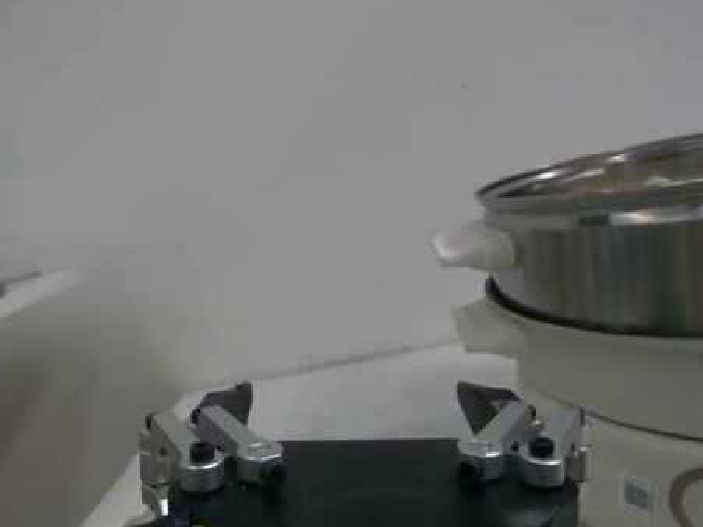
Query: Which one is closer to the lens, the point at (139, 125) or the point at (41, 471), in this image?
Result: point at (139, 125)
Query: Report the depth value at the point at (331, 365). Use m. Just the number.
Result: 0.71
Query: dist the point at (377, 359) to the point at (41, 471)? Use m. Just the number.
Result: 0.56
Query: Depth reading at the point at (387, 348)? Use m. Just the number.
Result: 0.71
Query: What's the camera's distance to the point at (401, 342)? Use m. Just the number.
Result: 0.71
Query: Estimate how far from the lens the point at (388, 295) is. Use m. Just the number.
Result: 0.70
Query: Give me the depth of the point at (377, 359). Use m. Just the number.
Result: 0.70
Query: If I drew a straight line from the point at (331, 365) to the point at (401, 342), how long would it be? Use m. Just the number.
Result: 0.10
